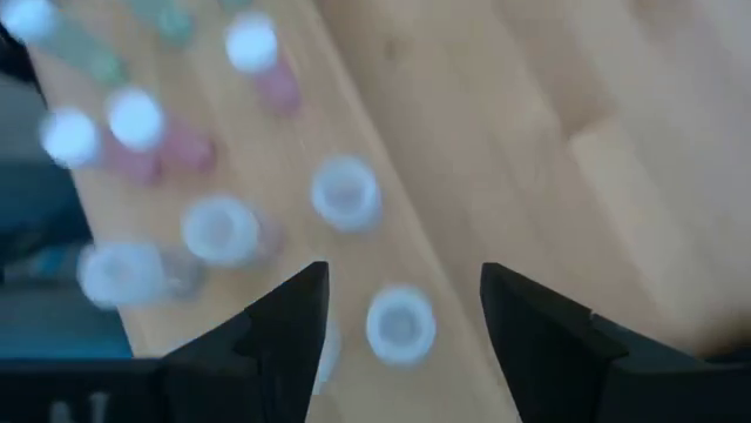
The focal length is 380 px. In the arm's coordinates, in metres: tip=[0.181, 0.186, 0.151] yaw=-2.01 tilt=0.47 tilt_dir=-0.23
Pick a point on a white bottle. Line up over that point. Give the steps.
White bottle: pixel (345, 189)
Going straight down, the gripper lands at: (413, 263)
Error right in the picture ≈ -0.032 m
Error up in the picture ≈ 0.037 m
Picture right, in the arm's axes = (cos(yaw), sin(yaw)) = (cos(-2.01), sin(-2.01)) = (-0.425, -0.905)
Picture up, in the arm's axes = (-sin(yaw), cos(yaw)) = (0.905, -0.425)
Move = error right × picture right + error up × picture up = -0.032 × (-0.425, -0.905) + 0.037 × (0.905, -0.425) = (0.047, 0.013) m
Goal = tip + move = (0.181, 0.186) + (0.047, 0.013) = (0.228, 0.199) m
Length of the move = √(0.047² + 0.013²) = 0.049 m
Lined up already (within 0.02 m)? 0.049 ≥ 0.02, so no
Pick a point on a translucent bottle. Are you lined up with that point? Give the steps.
Translucent bottle: pixel (40, 27)
Going straight down, the gripper lands at: (413, 263)
Error right in the picture ≈ -0.196 m
Error up in the picture ≈ 0.124 m
Picture right, in the arm's axes = (cos(yaw), sin(yaw)) = (cos(-2.01), sin(-2.01)) = (-0.425, -0.905)
Picture up, in the arm's axes = (-sin(yaw), cos(yaw)) = (0.905, -0.425)
Move = error right × picture right + error up × picture up = -0.196 × (-0.425, -0.905) + 0.124 × (0.905, -0.425) = (0.196, 0.125) m
Goal = tip + move = (0.181, 0.186) + (0.196, 0.125) = (0.377, 0.311) m
Length of the move = √(0.196² + 0.125²) = 0.232 m
Lined up (within 0.02 m)? 0.232 ≥ 0.02, so no
